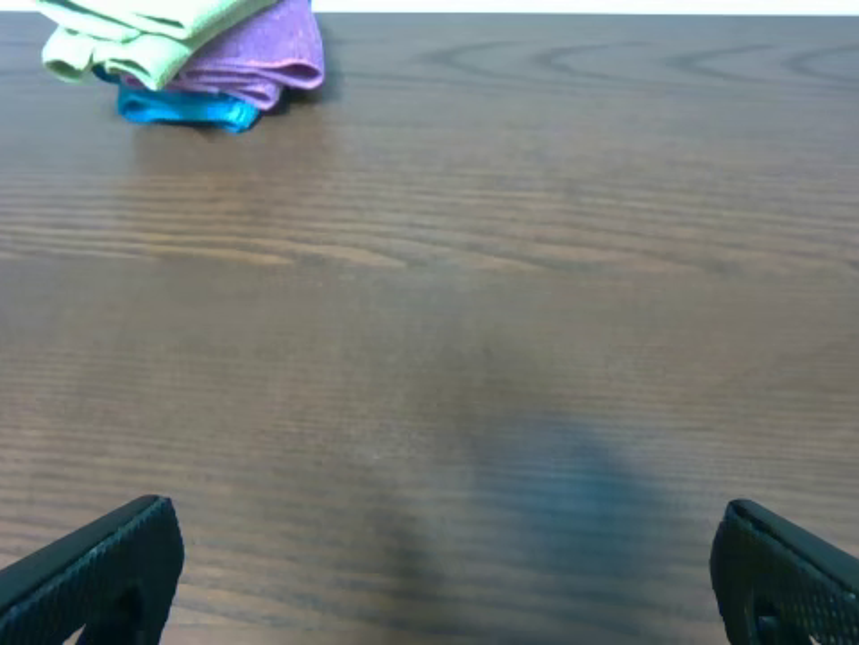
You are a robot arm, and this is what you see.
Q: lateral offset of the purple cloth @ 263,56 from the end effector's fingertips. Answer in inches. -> left by 4.6 in
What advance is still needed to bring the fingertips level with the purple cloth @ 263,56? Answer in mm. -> roughly 348 mm
